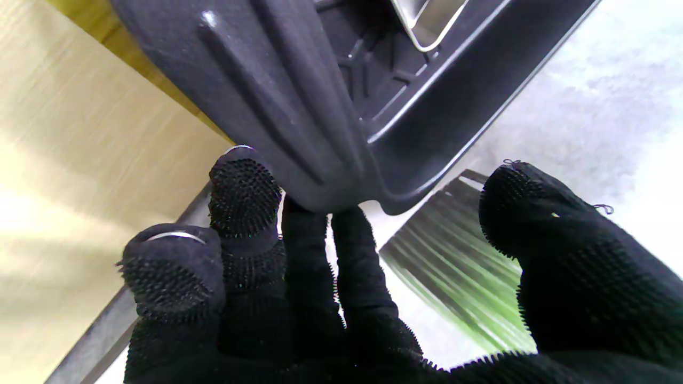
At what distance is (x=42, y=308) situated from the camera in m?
0.297

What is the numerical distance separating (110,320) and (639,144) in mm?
515

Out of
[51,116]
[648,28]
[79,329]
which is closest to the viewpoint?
[648,28]

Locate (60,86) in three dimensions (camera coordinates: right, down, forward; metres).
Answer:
(-0.204, -0.081, 0.215)

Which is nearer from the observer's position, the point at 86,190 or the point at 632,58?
the point at 632,58

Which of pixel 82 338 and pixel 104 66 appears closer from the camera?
pixel 104 66

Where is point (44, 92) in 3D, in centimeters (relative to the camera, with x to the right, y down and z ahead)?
(-21.2, -7.5, 21.1)

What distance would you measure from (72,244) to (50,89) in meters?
0.152

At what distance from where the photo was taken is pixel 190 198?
344 mm

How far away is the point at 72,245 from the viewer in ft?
0.930

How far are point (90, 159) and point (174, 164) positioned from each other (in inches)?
2.77

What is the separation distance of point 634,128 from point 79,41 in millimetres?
375

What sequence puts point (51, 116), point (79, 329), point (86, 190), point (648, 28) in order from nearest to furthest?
1. point (648, 28)
2. point (51, 116)
3. point (86, 190)
4. point (79, 329)

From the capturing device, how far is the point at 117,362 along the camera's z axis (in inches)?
11.73

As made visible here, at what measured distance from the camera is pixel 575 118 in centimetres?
18.6

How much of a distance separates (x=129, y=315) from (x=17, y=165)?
199 mm

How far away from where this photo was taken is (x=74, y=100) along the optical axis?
226 mm

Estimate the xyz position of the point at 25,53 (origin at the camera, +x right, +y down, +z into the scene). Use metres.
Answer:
(-0.209, -0.096, 0.194)

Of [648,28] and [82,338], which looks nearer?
[648,28]

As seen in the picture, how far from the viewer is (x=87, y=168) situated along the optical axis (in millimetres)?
257

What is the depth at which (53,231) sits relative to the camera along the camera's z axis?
0.266 meters

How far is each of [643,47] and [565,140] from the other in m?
0.075

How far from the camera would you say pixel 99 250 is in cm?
30.5
